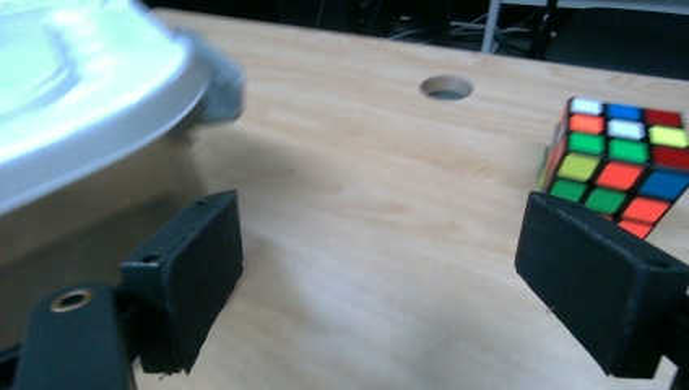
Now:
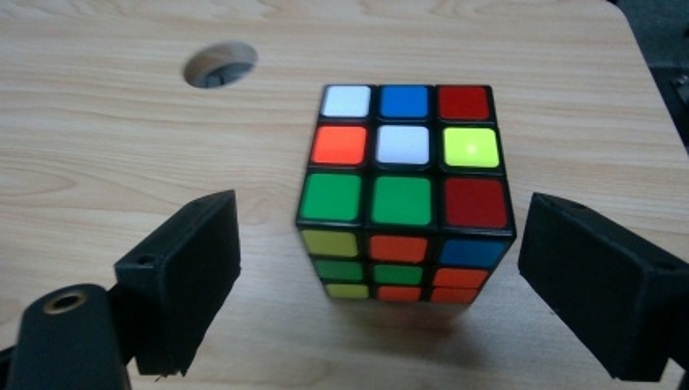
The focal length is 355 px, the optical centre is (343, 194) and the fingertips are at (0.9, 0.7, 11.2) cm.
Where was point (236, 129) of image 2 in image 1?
[463, 125]
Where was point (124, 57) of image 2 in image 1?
[378, 73]
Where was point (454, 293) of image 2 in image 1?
[634, 226]
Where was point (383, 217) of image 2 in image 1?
[617, 155]
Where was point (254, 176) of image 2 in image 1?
[479, 152]
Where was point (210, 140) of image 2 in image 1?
[446, 129]
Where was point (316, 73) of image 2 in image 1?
[519, 105]
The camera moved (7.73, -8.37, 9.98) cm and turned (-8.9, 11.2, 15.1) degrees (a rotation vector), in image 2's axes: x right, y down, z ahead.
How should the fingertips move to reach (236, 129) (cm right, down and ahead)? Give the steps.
Same point in image 1: (463, 125)
Lens distortion: small
Corrected for the turn = (463, 125) rotated by (8.9, -11.2, -15.1) degrees = (365, 49)
Disparity in x = 365 - 236 = 129 px
Pixels from centre = 365 - 343 = 22 px
Depth = (focal length × move right - pixels from centre × move ahead) / disparity = (355 × 7.73 - 22 × 9.98) / 129 = (2744.15 - 219.56) / 129 = 2524.59 / 129 = 19.6 cm
Right of the camera = (x - centre x) × depth / focal length = (236 - 343) × 19.6 / 355 = -5.9 cm
Down from the camera = (y - centre y) × depth / focal length = (129 - 194) × 19.6 / 355 = -3.6 cm
Offset = (right, down, depth) - fingertips = (-5.9, -3.6, 19.6) - (0.9, 0.7, 11.2) = (-6.8, -4.3, 8.4) cm
Would closing now pinch that exact spot? no
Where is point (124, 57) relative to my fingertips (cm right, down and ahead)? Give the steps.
Same point in image 1: (378, 73)
Lens distortion: small
Corrected for the turn = (378, 73) rotated by (8.9, -11.2, -15.1) degrees = (266, 10)
Disparity in x = 266 - 124 = 142 px
Pixels from centre = 266 - 343 = -77 px
Depth = (focal length × move right - pixels from centre × move ahead) / disparity = (355 × 7.73 - (-77) × 9.98) / 142 = (2744.15 - (-768.46)) / 142 = 3512.61 / 142 = 24.7 cm
Right of the camera ≈ -15.5 cm
Down from the camera ≈ -9.7 cm
Offset = (right, down, depth) - fingertips = (-15.5, -9.7, 24.7) - (0.9, 0.7, 11.2) = (-16.4, -10.4, 13.5) cm
Would closing now pinch that exact spot? no
